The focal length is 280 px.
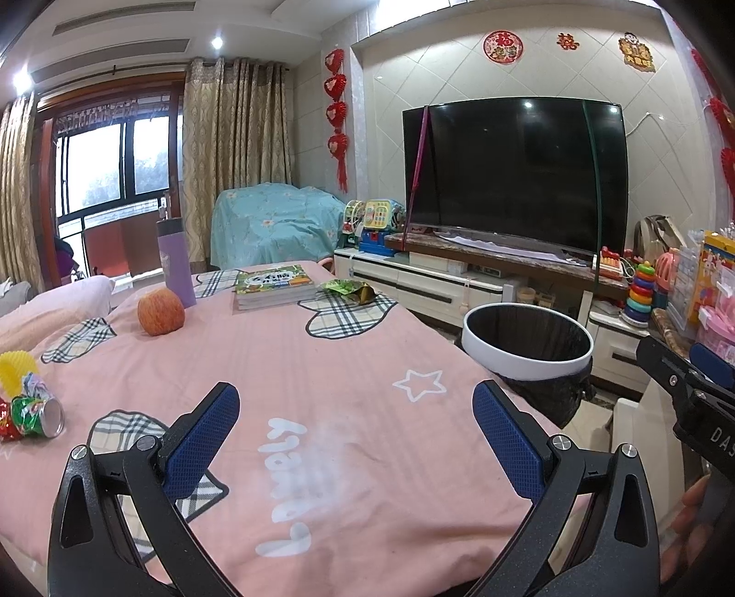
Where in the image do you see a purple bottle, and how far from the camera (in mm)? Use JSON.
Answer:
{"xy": [176, 262], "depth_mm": 503}

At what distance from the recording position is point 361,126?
1.832m

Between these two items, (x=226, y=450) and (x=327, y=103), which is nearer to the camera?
(x=226, y=450)

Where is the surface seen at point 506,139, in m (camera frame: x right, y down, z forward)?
(0.707, -0.753, 1.023)

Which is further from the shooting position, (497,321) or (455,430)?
(497,321)

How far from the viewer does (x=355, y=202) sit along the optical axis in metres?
1.873

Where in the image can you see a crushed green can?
[35,413]

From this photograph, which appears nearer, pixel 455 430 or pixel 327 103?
pixel 455 430

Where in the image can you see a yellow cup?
(16, 368)

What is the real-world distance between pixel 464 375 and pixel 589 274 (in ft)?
3.215

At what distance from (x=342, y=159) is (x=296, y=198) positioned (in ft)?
1.513

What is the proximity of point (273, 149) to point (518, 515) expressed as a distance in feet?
9.728

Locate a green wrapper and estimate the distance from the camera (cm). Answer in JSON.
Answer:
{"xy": [352, 290], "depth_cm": 53.6}

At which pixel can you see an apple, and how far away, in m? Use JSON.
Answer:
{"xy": [161, 313], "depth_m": 0.412}

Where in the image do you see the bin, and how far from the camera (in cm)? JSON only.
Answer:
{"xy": [527, 342], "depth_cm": 42.0}

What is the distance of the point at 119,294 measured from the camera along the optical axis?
2499mm

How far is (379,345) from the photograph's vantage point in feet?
1.262

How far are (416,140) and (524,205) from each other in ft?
2.276

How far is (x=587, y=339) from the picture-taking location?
0.971 feet

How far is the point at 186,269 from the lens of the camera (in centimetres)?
52.7

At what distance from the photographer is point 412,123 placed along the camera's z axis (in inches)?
53.18

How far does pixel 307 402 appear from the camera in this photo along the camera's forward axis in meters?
0.278

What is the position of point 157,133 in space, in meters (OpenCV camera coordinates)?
(-2.648, -2.260, 2.621)
